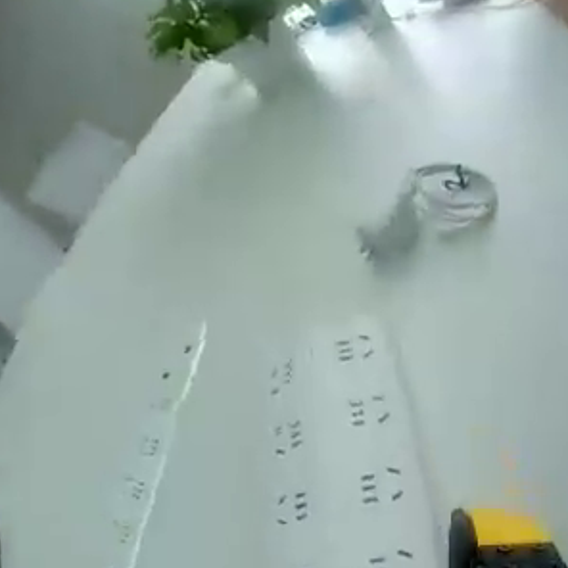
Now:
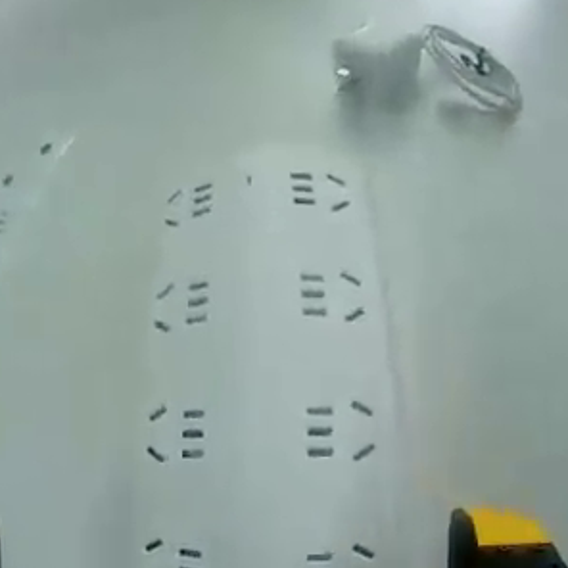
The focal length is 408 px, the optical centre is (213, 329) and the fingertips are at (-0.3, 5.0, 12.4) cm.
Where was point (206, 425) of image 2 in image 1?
[307, 499]
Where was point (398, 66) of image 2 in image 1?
[397, 221]
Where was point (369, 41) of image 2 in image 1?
[376, 218]
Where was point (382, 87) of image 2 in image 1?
[393, 240]
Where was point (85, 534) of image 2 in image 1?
out of view
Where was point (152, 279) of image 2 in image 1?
[269, 427]
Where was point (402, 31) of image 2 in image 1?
[395, 193]
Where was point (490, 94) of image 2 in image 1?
[469, 210]
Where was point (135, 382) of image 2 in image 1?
[269, 490]
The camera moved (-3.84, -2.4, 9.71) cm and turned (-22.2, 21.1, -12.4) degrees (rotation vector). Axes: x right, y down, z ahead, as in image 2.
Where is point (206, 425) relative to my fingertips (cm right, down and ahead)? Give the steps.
In image 1: (307, 499)
Lens distortion: too large to triangulate
Depth ≈ 13.1 cm
Right of the camera = (x - centre x) · depth / focal length = (206 - 213) · 13.1 / 408 = -0.2 cm
Down from the camera = (y - centre y) · depth / focal length = (425 - 329) · 13.1 / 408 = 3.1 cm
From the fingertips = (right, down, depth) - fingertips = (-0.2, 3.1, 13.1) - (-0.3, 5.0, 12.4) = (0.1, -1.9, 0.7) cm
Between the fingers? no
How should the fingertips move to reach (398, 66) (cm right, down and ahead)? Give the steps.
In image 1: (397, 221)
Lens distortion: too large to triangulate
Depth ≈ 17.4 cm
Right of the camera ≈ 10.2 cm
Down from the camera ≈ -14.6 cm
From the fingertips = (right, down, depth) - fingertips = (10.2, -14.6, 17.4) - (-0.3, 5.0, 12.4) = (10.5, -19.6, 5.0) cm
Between the fingers? no
